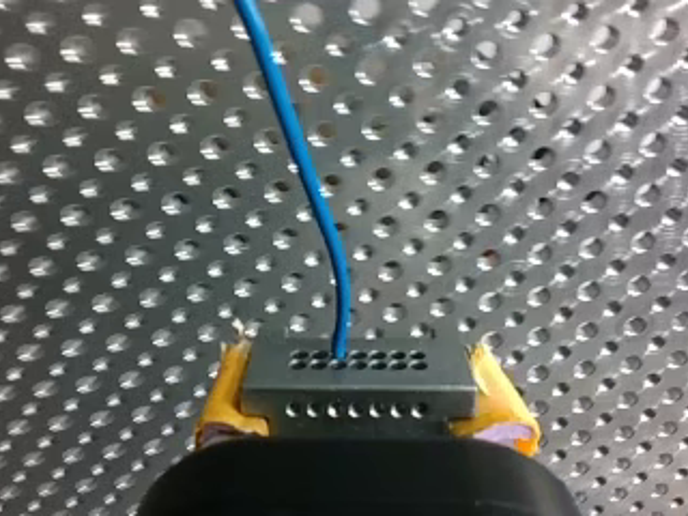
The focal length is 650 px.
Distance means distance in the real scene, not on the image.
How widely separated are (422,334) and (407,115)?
0.097 metres

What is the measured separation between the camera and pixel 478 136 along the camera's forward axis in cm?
24.0

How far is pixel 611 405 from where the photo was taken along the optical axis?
0.969ft

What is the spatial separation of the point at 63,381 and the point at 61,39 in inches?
5.86

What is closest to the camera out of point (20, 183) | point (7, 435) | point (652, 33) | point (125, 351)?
point (652, 33)

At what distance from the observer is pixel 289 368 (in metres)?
0.117

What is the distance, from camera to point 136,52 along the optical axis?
0.229 meters

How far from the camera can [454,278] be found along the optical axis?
266 mm

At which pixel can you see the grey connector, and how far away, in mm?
[360,373], 115 mm

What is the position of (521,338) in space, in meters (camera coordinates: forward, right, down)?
(0.279, 0.077, 0.035)

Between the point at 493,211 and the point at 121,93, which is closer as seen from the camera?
the point at 121,93

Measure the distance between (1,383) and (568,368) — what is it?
25.4 centimetres

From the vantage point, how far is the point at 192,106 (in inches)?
9.29

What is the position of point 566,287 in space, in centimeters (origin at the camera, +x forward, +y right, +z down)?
(26.8, 9.2, 1.2)

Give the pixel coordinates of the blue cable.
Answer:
[317, 203]

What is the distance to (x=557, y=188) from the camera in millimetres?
249

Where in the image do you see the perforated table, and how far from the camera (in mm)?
(620, 235), 257 mm

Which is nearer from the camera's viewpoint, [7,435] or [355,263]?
[355,263]

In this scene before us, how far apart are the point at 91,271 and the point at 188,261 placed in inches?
1.59

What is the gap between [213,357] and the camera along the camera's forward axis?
0.286m
